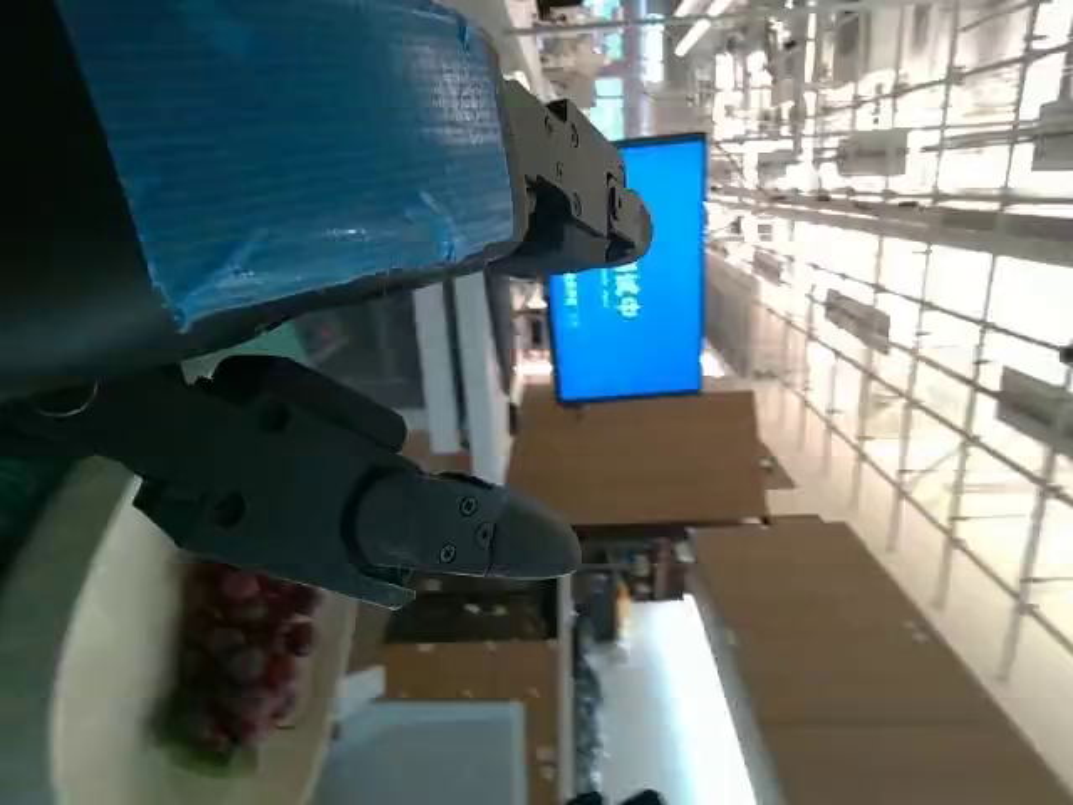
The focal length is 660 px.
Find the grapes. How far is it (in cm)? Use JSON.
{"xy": [243, 644], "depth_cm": 33.6}
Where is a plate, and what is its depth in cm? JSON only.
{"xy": [93, 673], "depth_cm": 27.1}
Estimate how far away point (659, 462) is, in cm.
407.7
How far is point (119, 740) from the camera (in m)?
0.286
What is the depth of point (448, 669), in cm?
269.4
